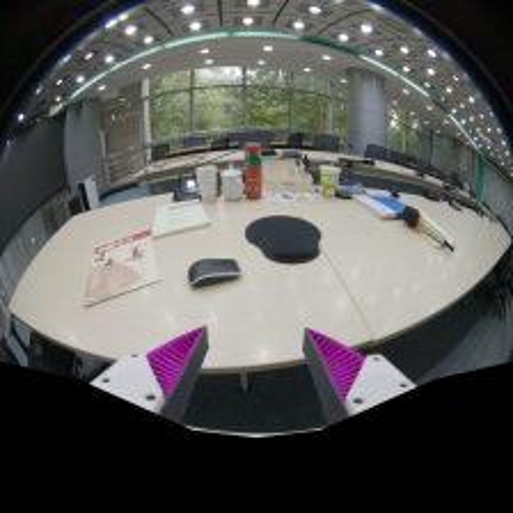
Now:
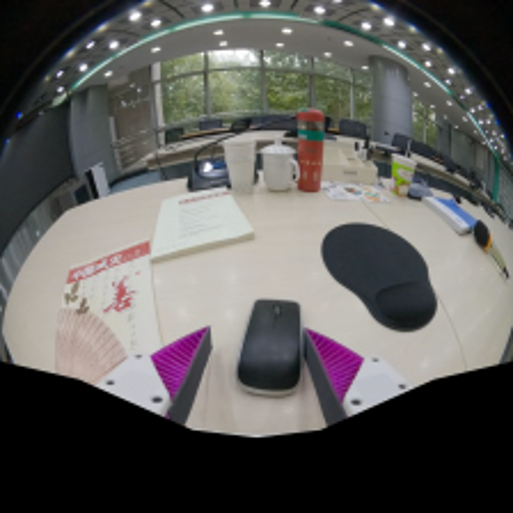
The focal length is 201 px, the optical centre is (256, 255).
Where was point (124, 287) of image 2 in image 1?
[137, 250]
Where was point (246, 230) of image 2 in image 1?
[205, 220]
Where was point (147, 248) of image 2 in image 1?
[150, 232]
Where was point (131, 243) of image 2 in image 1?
[139, 230]
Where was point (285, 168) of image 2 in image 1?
[235, 185]
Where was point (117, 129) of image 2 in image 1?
[107, 143]
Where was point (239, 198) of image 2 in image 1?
[206, 205]
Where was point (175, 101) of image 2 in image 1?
[162, 116]
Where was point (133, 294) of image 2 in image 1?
[143, 252]
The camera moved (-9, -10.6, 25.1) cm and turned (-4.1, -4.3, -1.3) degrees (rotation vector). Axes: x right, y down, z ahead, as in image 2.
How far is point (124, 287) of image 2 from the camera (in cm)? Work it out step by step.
Match in image 1: (137, 250)
Lens distortion: too large to triangulate
Estimated depth ~ 25.7 cm
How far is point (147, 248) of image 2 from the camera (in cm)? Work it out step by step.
Match in image 1: (150, 232)
Lens distortion: too large to triangulate
Estimated depth ~ 33.2 cm
